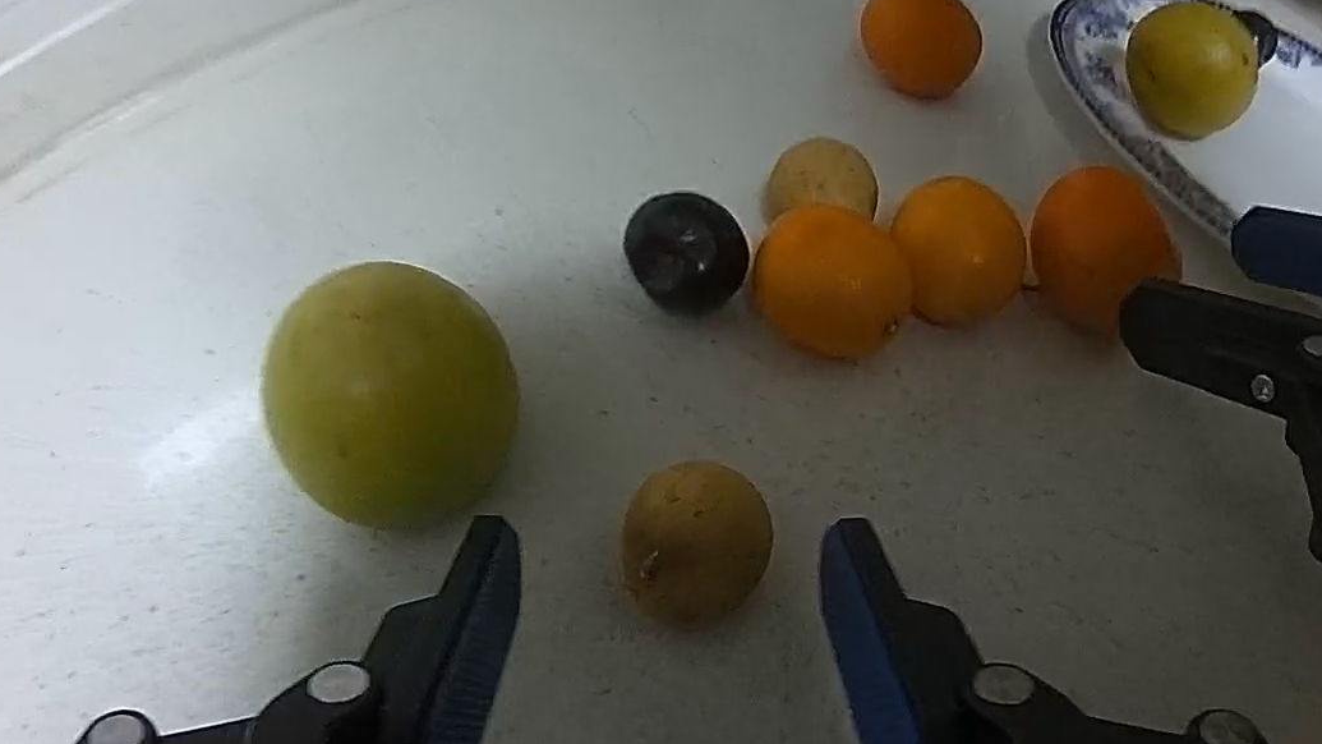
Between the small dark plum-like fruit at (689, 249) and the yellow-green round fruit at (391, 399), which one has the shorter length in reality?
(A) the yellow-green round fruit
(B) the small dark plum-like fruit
B
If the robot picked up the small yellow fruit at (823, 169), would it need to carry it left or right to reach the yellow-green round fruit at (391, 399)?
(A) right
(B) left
B
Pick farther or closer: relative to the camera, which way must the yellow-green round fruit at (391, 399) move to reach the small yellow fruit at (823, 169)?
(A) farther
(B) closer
A
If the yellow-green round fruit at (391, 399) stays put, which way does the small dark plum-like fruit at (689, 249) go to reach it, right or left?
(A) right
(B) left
B
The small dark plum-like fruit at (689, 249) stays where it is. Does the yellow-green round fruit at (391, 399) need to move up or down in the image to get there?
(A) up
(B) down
A
